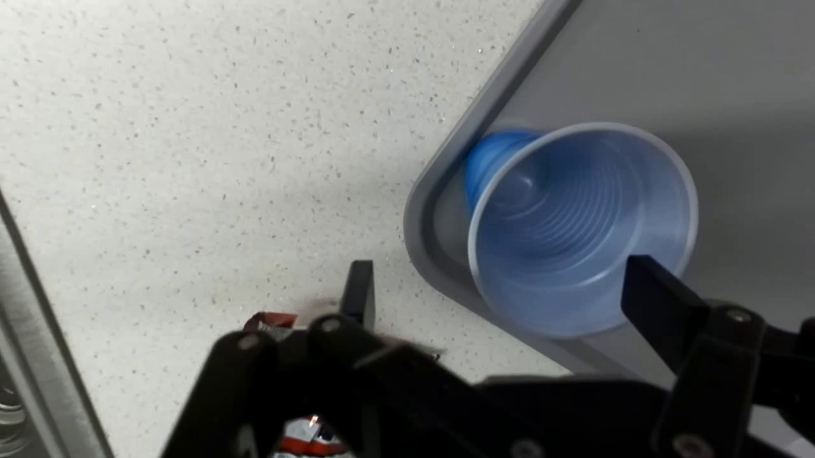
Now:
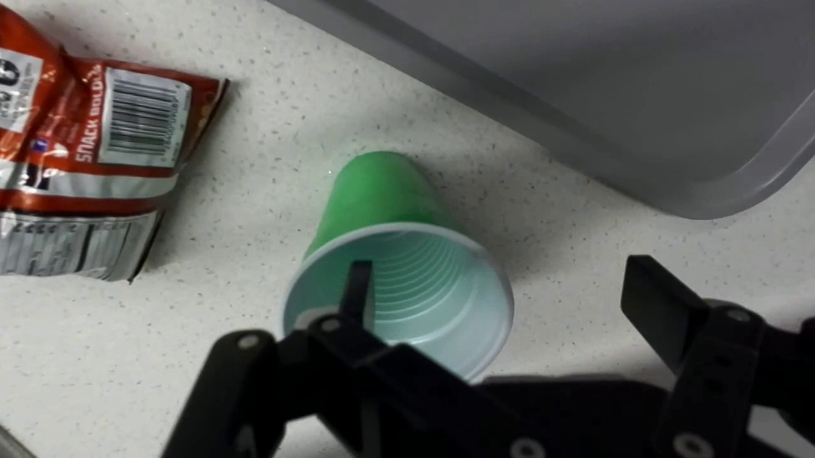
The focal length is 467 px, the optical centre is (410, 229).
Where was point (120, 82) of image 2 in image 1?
hidden
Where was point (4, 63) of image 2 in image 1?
hidden
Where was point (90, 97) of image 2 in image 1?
hidden
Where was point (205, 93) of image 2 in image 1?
hidden
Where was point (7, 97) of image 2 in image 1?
hidden
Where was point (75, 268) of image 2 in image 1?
out of view
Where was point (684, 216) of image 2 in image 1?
out of view
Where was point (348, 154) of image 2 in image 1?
hidden
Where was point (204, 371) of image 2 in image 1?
on the gripper
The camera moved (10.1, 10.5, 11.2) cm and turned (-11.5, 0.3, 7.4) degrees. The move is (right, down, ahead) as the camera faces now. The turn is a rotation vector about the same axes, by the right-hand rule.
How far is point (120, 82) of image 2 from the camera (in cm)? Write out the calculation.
In image 1: hidden, so can't triangulate
Depth ≈ 19.8 cm
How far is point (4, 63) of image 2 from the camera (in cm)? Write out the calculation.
In image 1: hidden, so can't triangulate
Depth ≈ 17.4 cm
